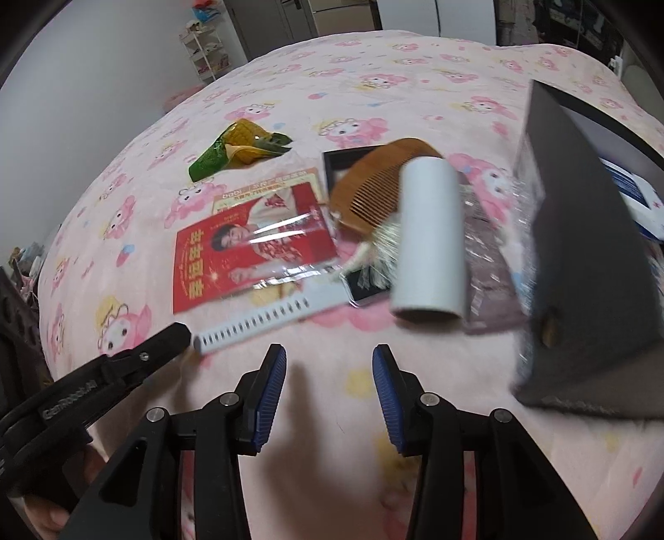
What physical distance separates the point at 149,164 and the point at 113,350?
1.211 feet

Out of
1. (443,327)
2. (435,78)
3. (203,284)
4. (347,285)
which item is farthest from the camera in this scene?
(435,78)

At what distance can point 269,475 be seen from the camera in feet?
0.358

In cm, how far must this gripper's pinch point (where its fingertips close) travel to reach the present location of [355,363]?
1.7

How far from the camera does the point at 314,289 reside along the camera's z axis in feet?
0.541

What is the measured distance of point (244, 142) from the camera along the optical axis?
0.249 meters

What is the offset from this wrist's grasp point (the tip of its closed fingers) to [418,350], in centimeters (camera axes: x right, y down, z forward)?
(4.9, 0.0, 0.3)

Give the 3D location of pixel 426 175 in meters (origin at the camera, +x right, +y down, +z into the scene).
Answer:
(0.061, -0.067, 0.140)

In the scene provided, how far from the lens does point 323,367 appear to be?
0.137m

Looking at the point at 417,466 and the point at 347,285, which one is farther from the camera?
the point at 347,285

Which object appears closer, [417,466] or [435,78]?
[417,466]

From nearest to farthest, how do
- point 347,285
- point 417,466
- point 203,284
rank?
1. point 417,466
2. point 347,285
3. point 203,284

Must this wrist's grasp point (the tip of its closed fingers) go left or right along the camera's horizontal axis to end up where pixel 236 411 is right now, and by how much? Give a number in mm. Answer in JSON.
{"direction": "left", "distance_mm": 30}

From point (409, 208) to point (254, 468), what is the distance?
17.5 cm

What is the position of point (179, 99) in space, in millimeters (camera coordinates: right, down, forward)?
(-1176, -1466, 1368)

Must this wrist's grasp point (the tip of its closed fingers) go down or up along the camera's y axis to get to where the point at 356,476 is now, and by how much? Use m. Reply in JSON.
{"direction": "down", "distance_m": 0.061}

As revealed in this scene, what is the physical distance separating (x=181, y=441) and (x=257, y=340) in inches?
3.73

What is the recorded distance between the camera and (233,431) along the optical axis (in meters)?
0.063

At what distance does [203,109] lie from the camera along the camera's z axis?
46.0cm

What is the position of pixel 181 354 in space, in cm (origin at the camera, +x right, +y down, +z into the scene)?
(-10.5, 5.0, 15.7)

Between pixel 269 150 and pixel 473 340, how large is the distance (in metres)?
0.274

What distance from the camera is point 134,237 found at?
240 mm

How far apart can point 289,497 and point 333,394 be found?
6.6cm

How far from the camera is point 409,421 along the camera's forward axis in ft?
0.226

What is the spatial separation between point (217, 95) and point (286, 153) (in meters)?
0.531

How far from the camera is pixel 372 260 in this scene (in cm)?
16.7

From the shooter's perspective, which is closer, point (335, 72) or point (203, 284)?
point (203, 284)
